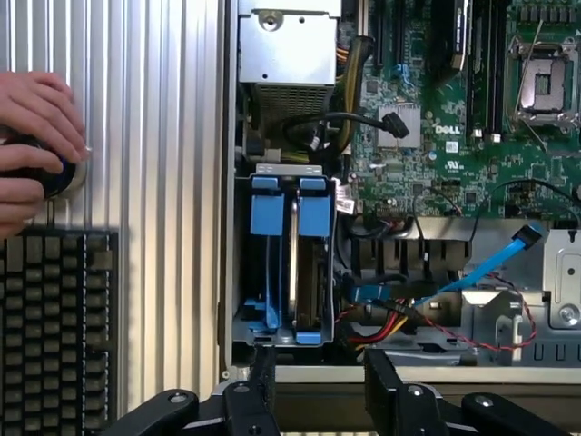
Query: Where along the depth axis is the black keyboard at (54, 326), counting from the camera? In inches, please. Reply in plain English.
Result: About 14.2 in from the camera.
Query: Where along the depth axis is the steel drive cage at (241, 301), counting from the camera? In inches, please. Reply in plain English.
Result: Approximately 11.7 in.
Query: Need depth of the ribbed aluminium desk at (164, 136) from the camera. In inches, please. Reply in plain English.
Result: Roughly 15.6 in from the viewpoint.
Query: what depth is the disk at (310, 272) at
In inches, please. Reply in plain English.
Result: Estimated at 9.7 in.
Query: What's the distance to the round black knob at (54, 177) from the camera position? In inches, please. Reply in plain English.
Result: I'd estimate 14.1 in.
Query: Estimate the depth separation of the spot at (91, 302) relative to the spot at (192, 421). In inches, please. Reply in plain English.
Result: By about 10.7 in.
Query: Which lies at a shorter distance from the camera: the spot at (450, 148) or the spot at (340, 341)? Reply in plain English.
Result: The spot at (340, 341), I think.
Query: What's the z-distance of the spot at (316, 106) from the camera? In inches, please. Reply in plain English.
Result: It's roughly 10.8 in from the lens.
